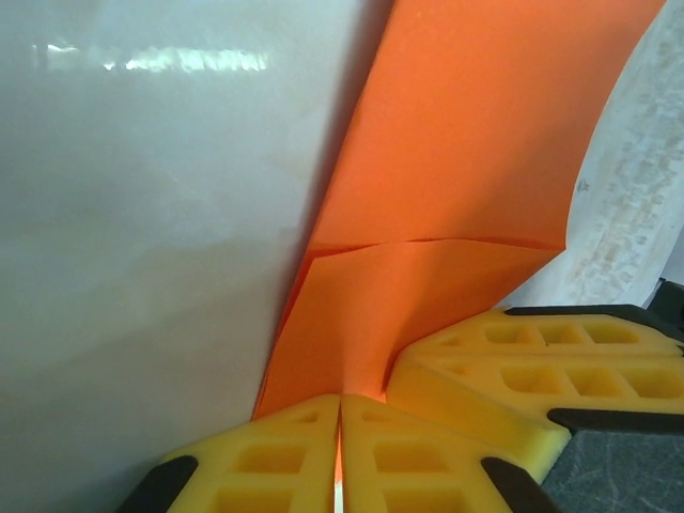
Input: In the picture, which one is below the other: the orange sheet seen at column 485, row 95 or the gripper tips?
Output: the gripper tips
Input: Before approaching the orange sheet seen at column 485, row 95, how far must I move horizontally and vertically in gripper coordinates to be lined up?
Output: right 3.1 centimetres, then up 6.4 centimetres
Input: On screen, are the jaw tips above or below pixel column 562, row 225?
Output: below
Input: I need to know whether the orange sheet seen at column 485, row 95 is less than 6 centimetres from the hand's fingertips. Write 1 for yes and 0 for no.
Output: 0
